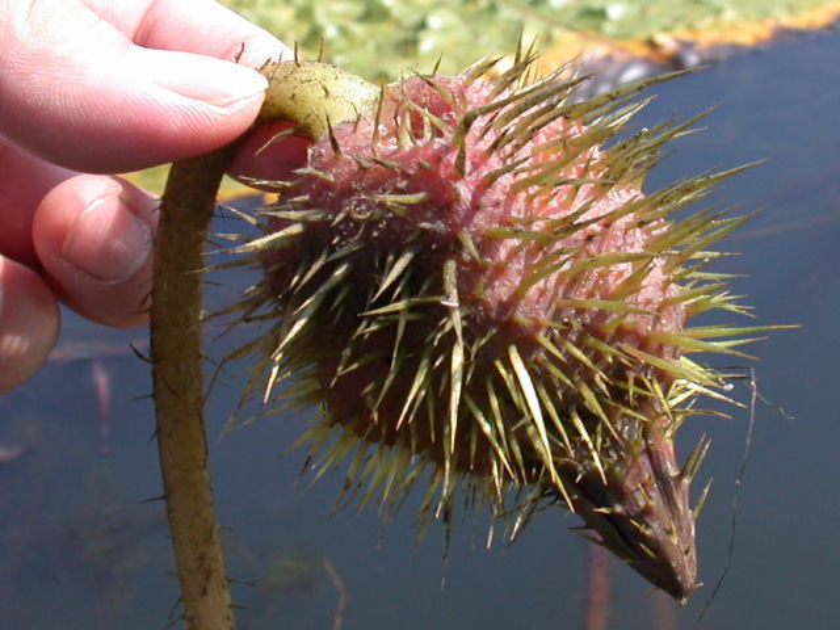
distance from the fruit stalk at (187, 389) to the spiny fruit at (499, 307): 4.8 cm
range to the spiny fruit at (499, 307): 15.7 cm
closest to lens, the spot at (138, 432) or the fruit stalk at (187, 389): the fruit stalk at (187, 389)
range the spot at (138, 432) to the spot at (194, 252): 10.6 cm
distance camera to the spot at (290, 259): 16.4 cm
